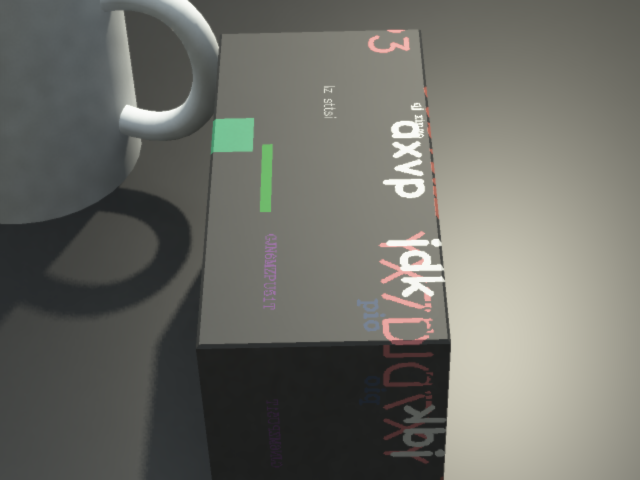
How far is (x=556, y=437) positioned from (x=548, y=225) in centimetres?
9.0

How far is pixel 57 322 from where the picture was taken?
0.456m

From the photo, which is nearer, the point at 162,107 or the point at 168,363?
the point at 168,363

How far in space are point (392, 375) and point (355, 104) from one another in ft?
0.306

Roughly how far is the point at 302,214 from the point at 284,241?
1.1cm

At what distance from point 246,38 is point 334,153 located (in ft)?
0.199

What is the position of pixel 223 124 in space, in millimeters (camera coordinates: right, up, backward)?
(-27, 32, -410)

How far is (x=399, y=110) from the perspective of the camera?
41.3 centimetres

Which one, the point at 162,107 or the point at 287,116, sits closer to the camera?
the point at 287,116

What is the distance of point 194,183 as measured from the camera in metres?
0.503

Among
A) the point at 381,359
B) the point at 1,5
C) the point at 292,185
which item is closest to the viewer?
the point at 381,359

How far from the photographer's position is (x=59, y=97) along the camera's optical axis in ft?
1.513

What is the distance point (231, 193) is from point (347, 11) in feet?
0.675

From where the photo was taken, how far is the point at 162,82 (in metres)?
0.545

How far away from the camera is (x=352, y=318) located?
354 millimetres

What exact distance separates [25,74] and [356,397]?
0.161 metres

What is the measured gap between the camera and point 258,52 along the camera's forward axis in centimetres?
43.5

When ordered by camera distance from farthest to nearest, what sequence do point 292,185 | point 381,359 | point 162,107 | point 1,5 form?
point 162,107 > point 1,5 > point 292,185 > point 381,359

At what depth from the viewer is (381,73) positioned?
0.426 m

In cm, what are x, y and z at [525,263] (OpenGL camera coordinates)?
(6.6, -0.8, -47.0)

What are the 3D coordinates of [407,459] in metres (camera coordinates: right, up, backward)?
(0.023, -0.057, -0.378)

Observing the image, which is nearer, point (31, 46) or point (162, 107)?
point (31, 46)

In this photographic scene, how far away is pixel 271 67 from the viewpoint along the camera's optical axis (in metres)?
0.429
